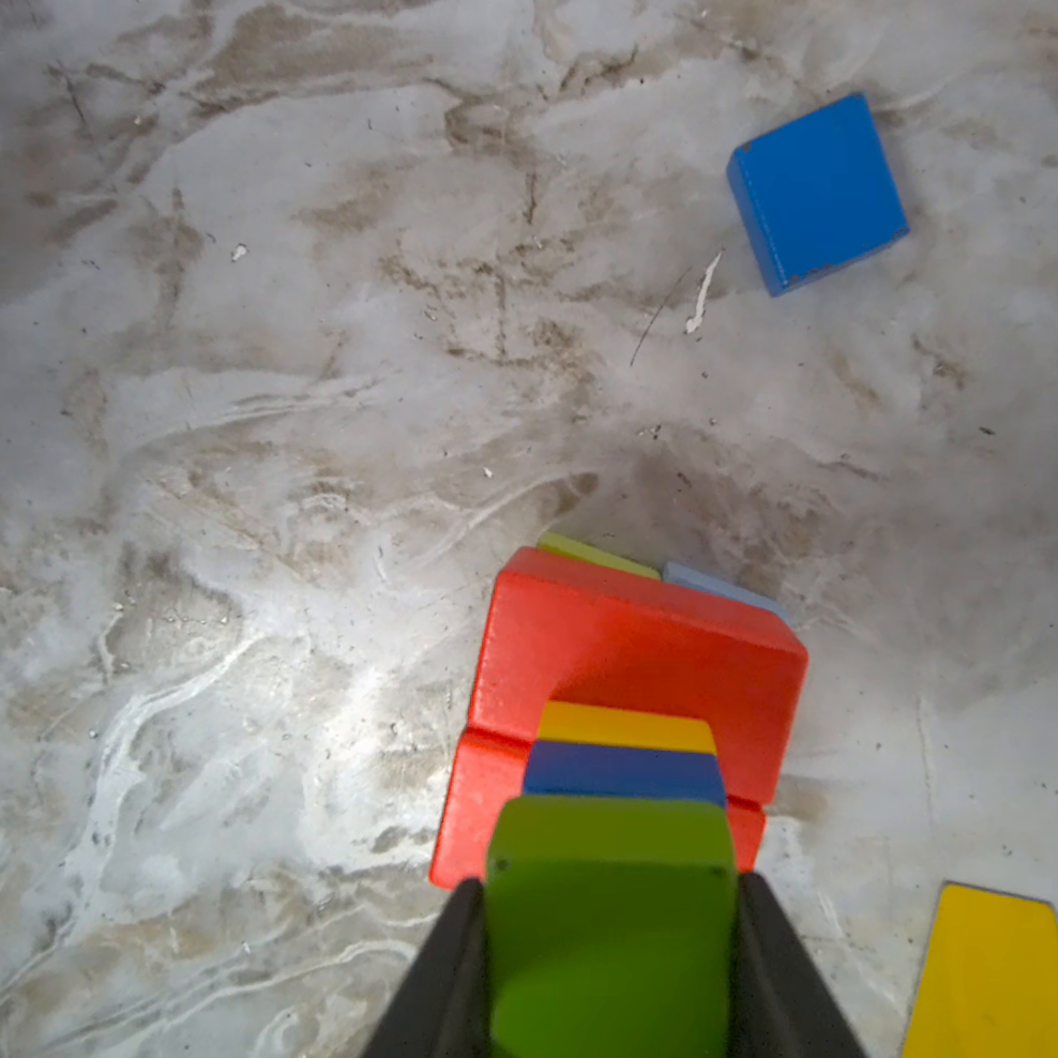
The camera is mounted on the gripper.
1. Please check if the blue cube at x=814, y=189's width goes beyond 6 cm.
Nope.
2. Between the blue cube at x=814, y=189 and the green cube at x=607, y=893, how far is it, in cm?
Approx. 13.4 cm.
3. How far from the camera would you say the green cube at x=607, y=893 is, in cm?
Approx. 8.3 cm.
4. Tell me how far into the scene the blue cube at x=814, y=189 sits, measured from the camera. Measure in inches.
Approx. 6.0 in.
